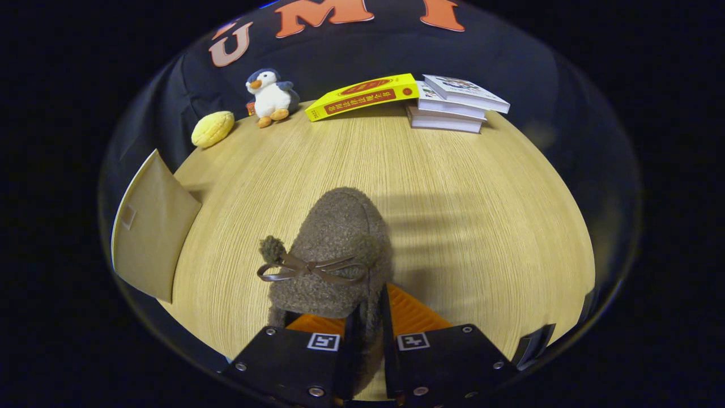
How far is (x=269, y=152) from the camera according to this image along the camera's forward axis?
327 mm

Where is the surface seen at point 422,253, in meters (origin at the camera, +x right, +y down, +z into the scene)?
(0.056, 0.050, 0.182)

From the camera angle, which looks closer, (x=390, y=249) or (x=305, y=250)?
(x=305, y=250)

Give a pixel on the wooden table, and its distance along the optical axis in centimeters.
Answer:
(464,187), 22.6 centimeters

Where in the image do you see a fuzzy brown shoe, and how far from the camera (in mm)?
(339,243), 126 mm

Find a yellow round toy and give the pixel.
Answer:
[212,128]

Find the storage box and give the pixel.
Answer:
[150,227]

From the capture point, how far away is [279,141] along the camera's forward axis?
347mm

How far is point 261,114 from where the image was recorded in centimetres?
39.0

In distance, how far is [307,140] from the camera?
0.330m

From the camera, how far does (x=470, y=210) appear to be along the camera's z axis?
20.5 cm

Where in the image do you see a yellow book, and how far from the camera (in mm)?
(363, 94), 310 mm

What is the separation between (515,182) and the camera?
0.223 m

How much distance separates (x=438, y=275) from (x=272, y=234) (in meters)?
0.202

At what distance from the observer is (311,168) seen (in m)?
0.278

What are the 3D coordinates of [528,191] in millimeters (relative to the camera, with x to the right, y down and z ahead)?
(251, -36, 211)

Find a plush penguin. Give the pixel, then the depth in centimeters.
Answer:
(270, 97), 36.3 centimeters

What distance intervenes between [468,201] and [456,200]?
17mm

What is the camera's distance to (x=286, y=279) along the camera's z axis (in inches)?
4.11

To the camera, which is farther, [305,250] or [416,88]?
[416,88]

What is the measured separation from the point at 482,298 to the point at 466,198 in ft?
0.465

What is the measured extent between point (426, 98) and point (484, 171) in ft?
0.625

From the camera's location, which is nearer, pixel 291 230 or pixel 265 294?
pixel 265 294
